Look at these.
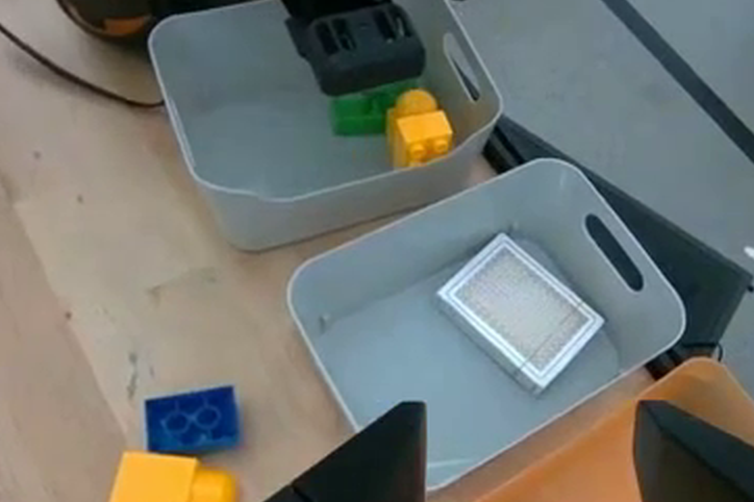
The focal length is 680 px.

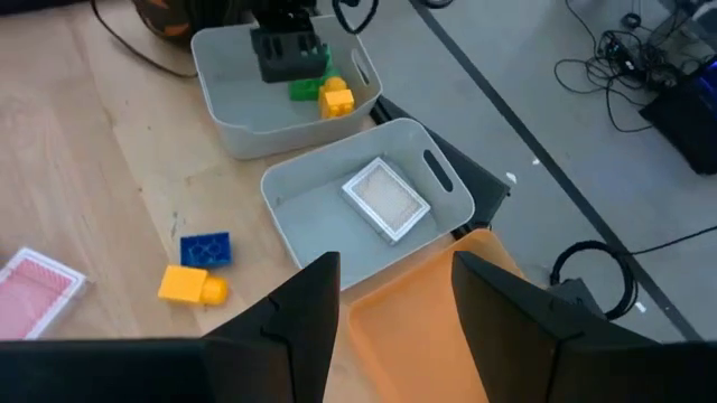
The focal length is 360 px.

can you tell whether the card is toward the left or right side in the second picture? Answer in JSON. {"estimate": "left"}
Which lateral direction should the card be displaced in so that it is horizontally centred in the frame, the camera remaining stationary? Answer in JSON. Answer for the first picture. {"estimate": "left"}
